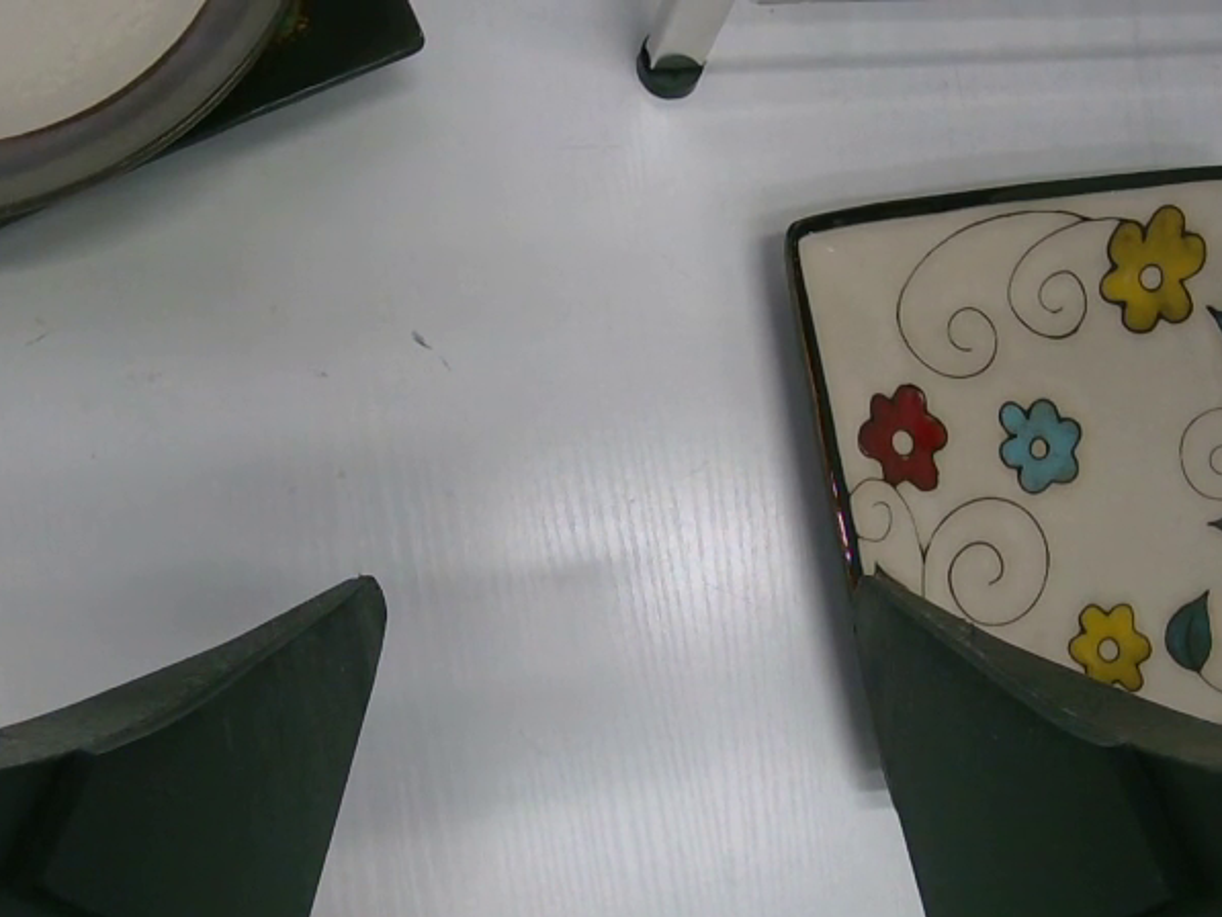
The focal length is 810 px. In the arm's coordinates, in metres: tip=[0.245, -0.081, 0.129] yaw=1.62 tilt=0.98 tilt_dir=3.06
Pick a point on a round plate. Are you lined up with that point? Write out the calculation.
Round plate: pixel (103, 82)
Spot straight below the gripper: (556, 585)
Error right in the image ≈ -0.129 m
Error up in the image ≈ 0.140 m
Image right, in the arm's axes = (cos(yaw), sin(yaw)) = (cos(1.62), sin(1.62)) = (-0.049, 0.999)
Image up, in the arm's axes = (-sin(yaw), cos(yaw)) = (-0.999, -0.049)
Move = error right * image right + error up * image up = -0.129 * (-0.049, 0.999) + 0.140 * (-0.999, -0.049) = (-0.134, -0.136) m
New position = tip + move = (0.245, -0.081) + (-0.134, -0.136) = (0.111, -0.217) m
Length of the move = sqrt((-0.134)^2 + (-0.136)^2) = 0.191 m
Lined up (within 0.02 m)? 0.191 >= 0.02, so no
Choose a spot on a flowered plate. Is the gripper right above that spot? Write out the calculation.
Flowered plate: pixel (1040, 357)
Spot straight below the gripper: (556, 585)
Error right in the image ≈ 0.179 m
Error up in the image ≈ 0.083 m
Image right, in the arm's axes = (cos(yaw), sin(yaw)) = (cos(1.62), sin(1.62)) = (-0.049, 0.999)
Image up, in the arm's axes = (-sin(yaw), cos(yaw)) = (-0.999, -0.049)
Move = error right * image right + error up * image up = 0.179 * (-0.049, 0.999) + 0.083 * (-0.999, -0.049) = (-0.092, 0.175) m
New position = tip + move = (0.245, -0.081) + (-0.092, 0.175) = (0.153, 0.094) m
Length of the move = sqrt((-0.092)^2 + 0.175^2) = 0.198 m
Lined up (within 0.02 m)? 0.198 >= 0.02, so no
